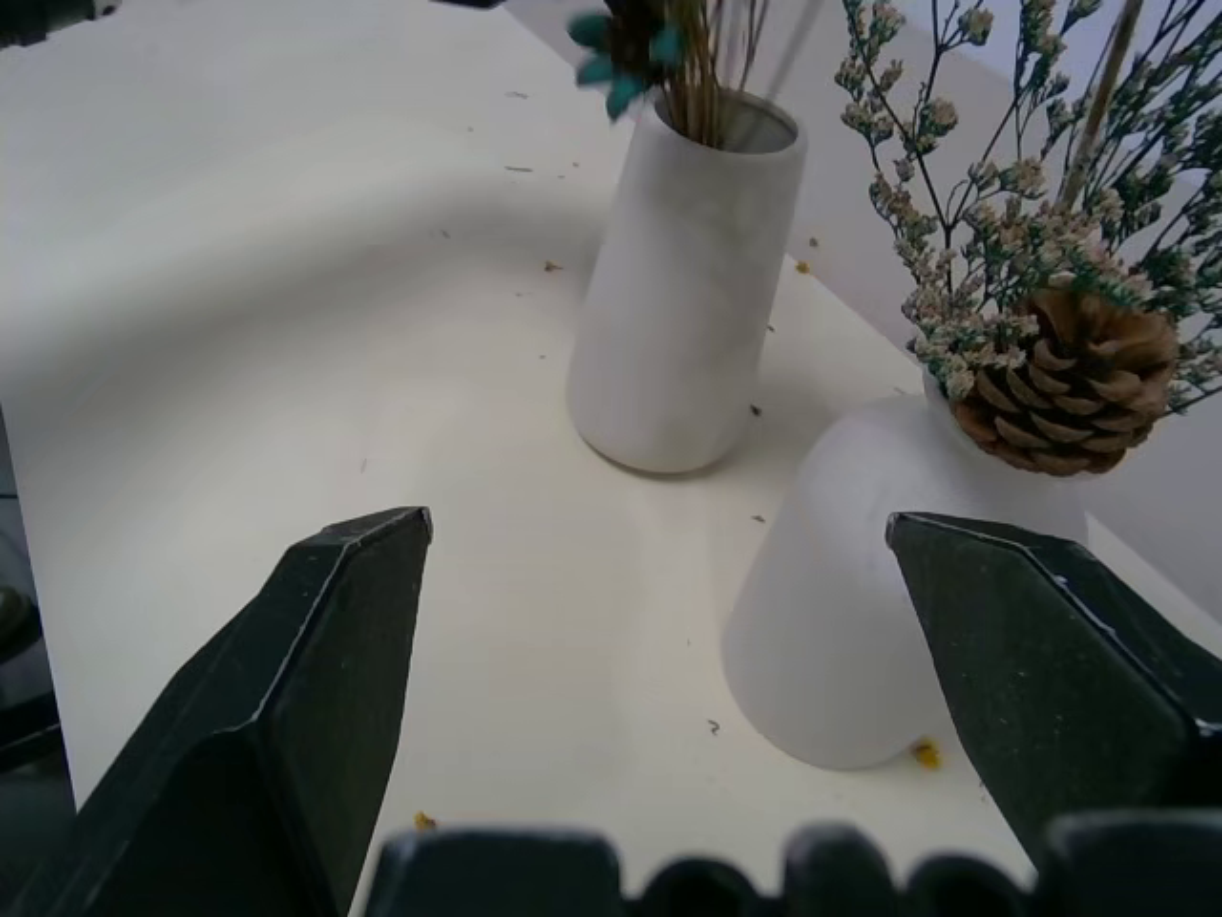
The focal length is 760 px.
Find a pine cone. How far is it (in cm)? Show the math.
Location: (1064, 379)
Edges: (1012, 465), (1132, 309)
Size in the image = √((1132 - 1012)² + (465 - 309)²) = 197 px
True size ≈ 3.6 cm
Depth = focal length · true size / size in the image = 760 · 3.6 / 197 = 13.9 cm
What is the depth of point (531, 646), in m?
0.27
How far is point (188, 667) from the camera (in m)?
0.06
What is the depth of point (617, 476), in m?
0.33
